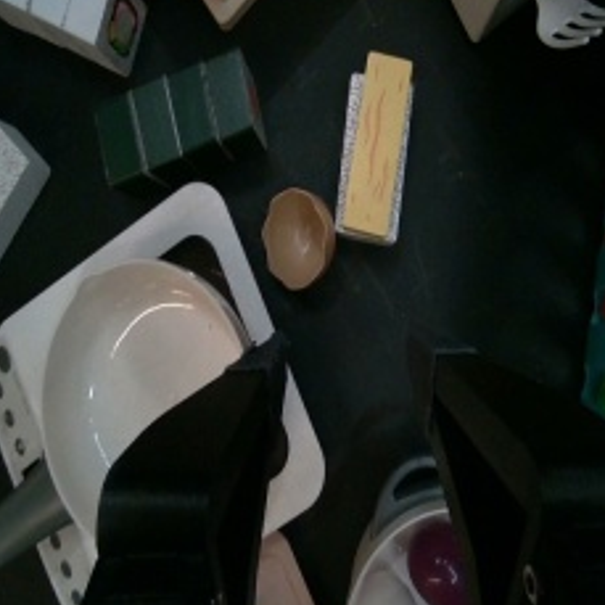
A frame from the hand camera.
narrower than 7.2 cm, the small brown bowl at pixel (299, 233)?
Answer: yes
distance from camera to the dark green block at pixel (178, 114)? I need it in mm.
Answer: The dark green block at pixel (178, 114) sits about 233 mm away.
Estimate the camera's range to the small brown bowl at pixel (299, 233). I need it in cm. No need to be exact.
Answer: Approximately 25 cm.
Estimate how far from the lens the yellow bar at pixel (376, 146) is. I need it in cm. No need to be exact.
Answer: Roughly 23 cm from the viewpoint.
